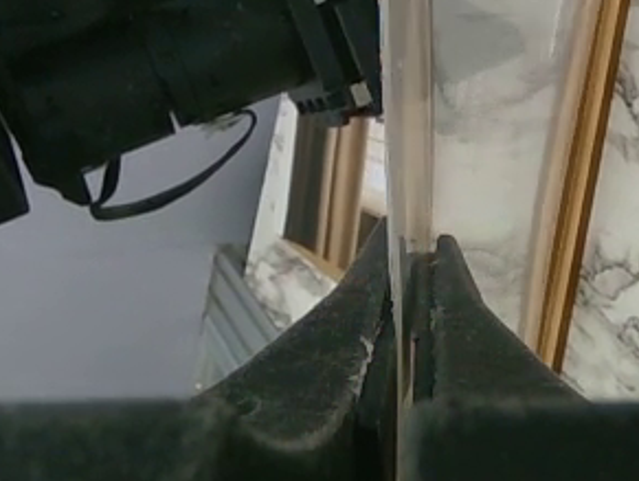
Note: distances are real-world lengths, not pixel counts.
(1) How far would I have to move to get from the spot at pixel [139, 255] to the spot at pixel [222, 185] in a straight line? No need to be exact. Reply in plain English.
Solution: In the real scene, the spot at pixel [139, 255] and the spot at pixel [222, 185] are separated by 9 centimeters, point to point.
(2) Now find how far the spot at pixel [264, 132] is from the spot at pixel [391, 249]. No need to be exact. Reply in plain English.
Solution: The spot at pixel [264, 132] lies at a distance from the spot at pixel [391, 249] of about 65 centimeters.
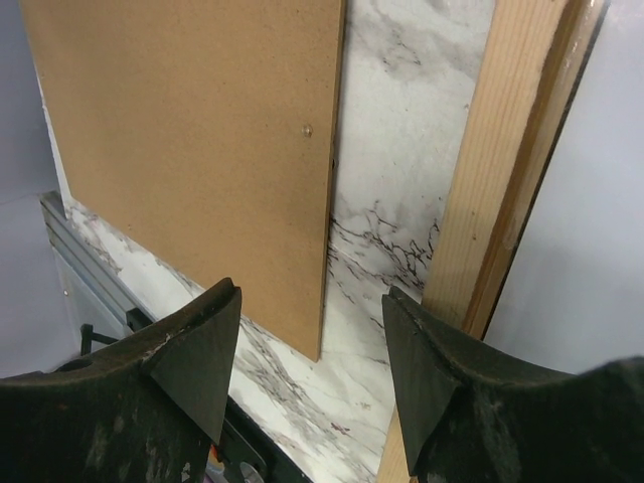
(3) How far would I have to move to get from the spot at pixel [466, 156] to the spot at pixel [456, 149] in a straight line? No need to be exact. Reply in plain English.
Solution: In the real scene, the spot at pixel [466, 156] and the spot at pixel [456, 149] are separated by 2 centimeters, point to point.
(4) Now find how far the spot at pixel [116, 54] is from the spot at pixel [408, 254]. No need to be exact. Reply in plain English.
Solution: The spot at pixel [116, 54] lies at a distance from the spot at pixel [408, 254] of about 21 centimeters.
